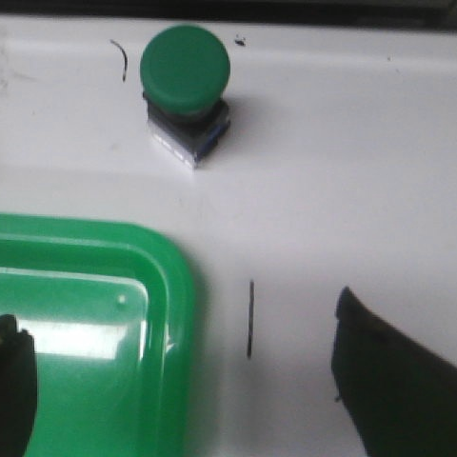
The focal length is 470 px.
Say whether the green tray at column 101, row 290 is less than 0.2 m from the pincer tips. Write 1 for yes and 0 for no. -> 1
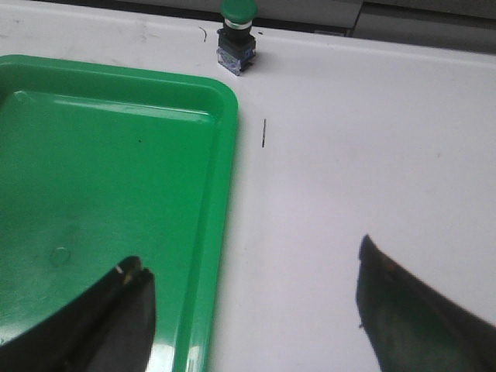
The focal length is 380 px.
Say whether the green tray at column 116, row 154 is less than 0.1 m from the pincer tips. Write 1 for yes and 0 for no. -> 0
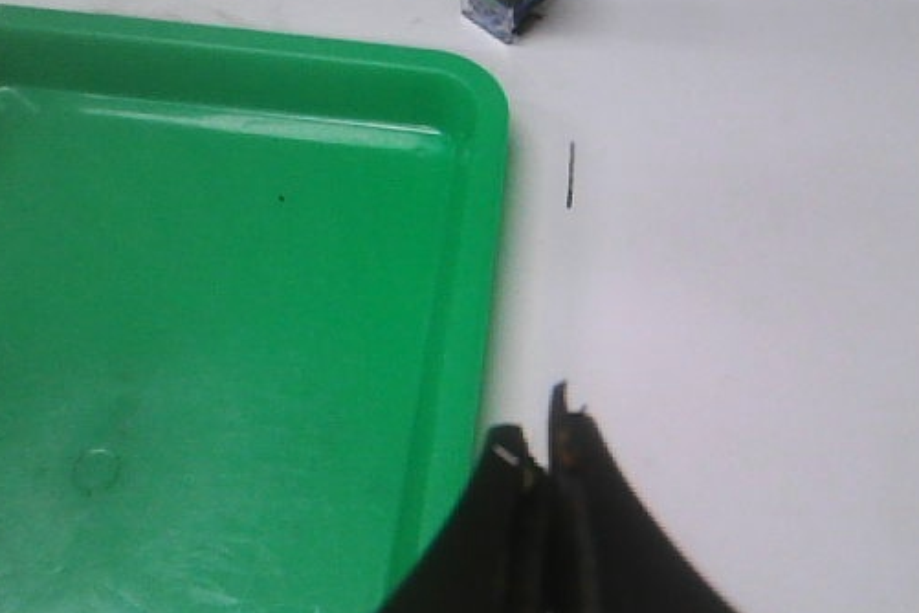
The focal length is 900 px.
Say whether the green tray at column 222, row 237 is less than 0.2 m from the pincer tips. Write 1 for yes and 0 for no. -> 0
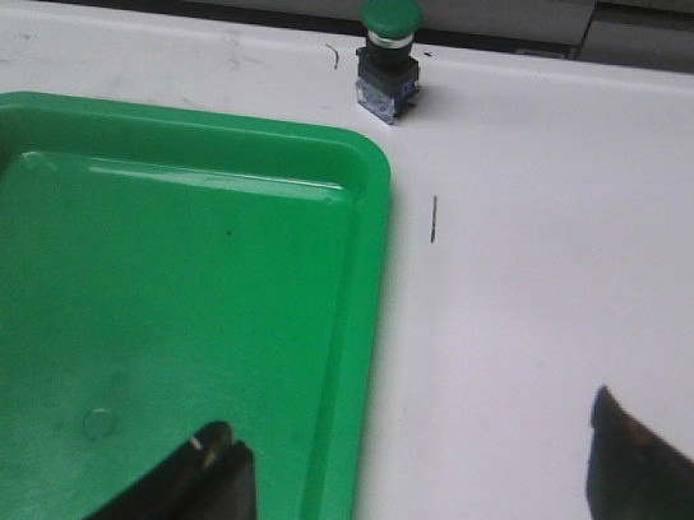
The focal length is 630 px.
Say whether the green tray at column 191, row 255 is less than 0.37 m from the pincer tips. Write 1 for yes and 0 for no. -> 1
